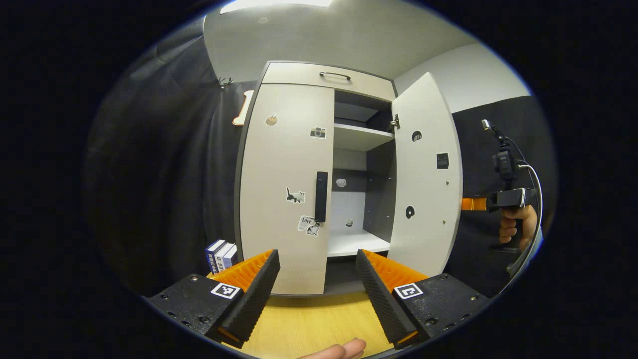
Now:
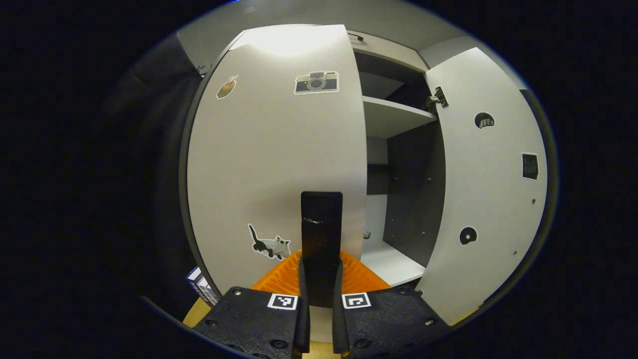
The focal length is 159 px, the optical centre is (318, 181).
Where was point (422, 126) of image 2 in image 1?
[387, 142]
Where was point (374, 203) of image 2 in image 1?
[357, 199]
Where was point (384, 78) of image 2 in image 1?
[364, 107]
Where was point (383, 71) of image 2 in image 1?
[363, 103]
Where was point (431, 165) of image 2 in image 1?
[390, 168]
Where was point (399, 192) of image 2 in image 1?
[373, 189]
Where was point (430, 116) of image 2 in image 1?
[390, 136]
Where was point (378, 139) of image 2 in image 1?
[361, 152]
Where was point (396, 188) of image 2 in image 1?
[370, 187]
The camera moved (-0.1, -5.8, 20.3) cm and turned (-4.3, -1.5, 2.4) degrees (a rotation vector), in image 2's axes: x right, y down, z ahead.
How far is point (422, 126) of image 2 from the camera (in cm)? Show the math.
Same point in image 1: (387, 142)
Lens distortion: too large to triangulate
Depth by eye ≈ 32.4 cm
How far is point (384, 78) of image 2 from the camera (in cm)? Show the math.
Same point in image 1: (364, 107)
Lens distortion: too large to triangulate
Depth by eye ≈ 32.8 cm
